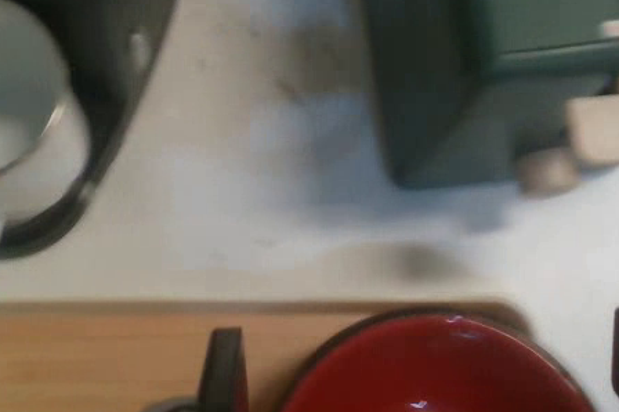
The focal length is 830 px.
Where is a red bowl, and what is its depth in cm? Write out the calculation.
Location: (445, 403)
Endpoints: (278, 404), (580, 389)
Apparent span = √((580 − 278)² + (404 − 389)²) = 302 px
Actual span ≈ 13.4 cm
Depth = focal length × actual span / apparent span = 830 × 13.4 / 302 = 36.8 cm
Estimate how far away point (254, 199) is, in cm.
44.1
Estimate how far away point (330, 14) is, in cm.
47.4
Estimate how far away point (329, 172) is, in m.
0.45
